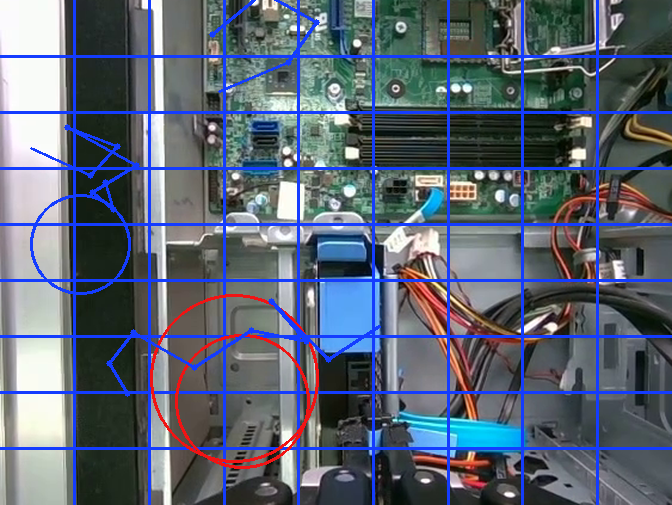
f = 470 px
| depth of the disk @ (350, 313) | 0.164 meters. |
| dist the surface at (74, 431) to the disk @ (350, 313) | 0.095 meters. |
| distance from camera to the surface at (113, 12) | 0.146 meters. |
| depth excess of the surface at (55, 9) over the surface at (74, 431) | 0.173 meters. |
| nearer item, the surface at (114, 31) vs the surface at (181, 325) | The surface at (114, 31). |
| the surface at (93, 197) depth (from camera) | 0.145 meters. |
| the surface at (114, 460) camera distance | 0.145 meters. |
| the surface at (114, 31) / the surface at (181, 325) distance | 0.152 meters. |
